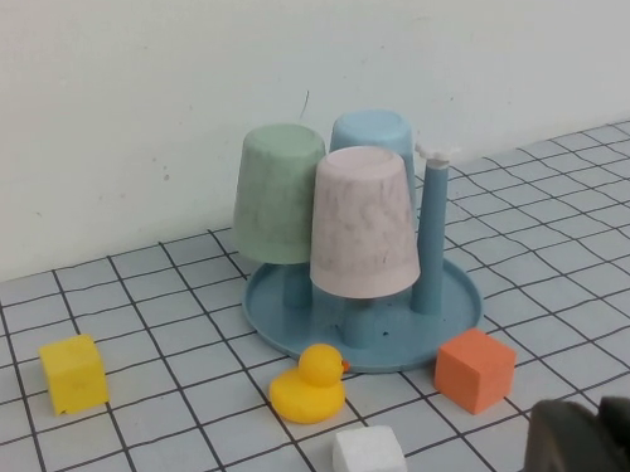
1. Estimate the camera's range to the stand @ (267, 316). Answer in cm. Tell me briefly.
That's 60.3 centimeters.
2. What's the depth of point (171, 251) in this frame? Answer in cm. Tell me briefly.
Point (171, 251) sits about 70.5 centimeters away.
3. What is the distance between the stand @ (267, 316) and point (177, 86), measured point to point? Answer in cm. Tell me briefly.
Just about 21.8 centimeters.
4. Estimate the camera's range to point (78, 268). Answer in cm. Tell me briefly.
Around 67.5 centimeters.
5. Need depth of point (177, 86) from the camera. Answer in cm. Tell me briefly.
Somewhere near 66.4 centimeters.
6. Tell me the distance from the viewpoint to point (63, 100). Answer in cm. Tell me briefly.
61.8 centimeters, roughly.
